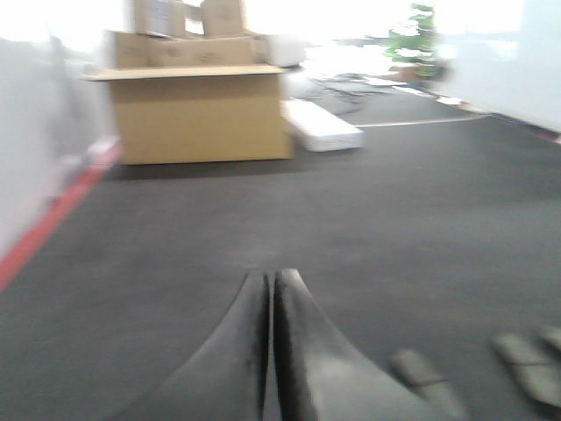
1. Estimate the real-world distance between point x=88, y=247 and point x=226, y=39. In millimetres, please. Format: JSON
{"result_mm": 612}
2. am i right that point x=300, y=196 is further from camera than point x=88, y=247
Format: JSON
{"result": true}
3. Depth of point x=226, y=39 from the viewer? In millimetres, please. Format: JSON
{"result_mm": 1069}
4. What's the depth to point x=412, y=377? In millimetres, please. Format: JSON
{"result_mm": 430}
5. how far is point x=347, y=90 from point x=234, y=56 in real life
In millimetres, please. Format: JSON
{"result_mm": 1177}
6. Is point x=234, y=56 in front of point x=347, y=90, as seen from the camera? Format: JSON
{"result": true}
